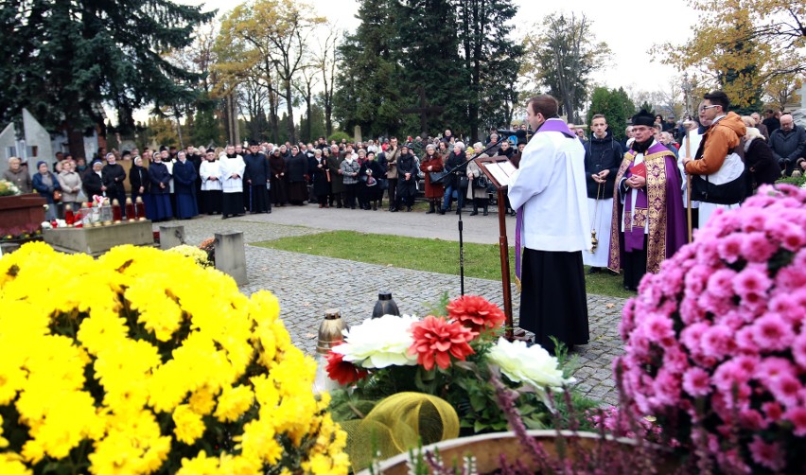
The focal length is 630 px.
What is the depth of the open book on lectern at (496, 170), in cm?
538.7
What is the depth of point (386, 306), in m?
3.998
